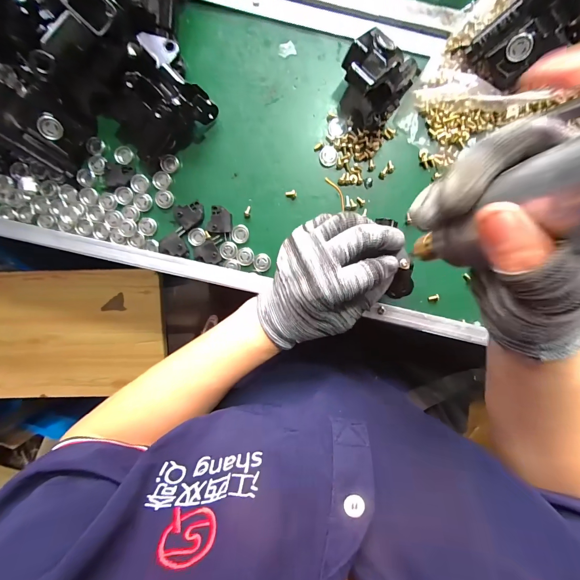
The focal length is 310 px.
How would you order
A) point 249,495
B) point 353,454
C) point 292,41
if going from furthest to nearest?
point 292,41 > point 353,454 > point 249,495

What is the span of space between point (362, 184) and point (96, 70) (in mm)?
261

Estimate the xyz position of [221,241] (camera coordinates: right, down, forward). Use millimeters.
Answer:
(-71, -50, 322)

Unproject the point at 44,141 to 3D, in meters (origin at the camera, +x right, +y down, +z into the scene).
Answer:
(-0.225, -0.137, 0.285)

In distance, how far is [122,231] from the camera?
315mm

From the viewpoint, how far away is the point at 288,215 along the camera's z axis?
1.066ft

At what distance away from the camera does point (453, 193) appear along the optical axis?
141mm

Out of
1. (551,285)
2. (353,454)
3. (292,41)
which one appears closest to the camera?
(551,285)

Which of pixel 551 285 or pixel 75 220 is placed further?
pixel 75 220

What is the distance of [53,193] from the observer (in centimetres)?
31.9

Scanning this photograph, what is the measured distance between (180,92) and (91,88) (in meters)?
0.081

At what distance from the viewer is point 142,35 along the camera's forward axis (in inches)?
10.89

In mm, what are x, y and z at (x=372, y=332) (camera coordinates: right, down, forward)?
(110, 56, 415)

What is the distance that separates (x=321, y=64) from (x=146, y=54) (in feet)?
0.531

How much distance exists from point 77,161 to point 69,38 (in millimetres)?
101

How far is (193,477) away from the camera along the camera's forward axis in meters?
0.194

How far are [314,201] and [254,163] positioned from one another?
0.073 metres

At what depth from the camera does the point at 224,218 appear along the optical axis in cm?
31.5

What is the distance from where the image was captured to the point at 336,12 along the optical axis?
29.7 centimetres

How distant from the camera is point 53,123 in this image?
280 mm

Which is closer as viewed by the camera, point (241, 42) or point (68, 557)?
point (68, 557)

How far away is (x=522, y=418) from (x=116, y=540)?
0.257 meters

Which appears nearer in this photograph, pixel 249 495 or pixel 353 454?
pixel 249 495
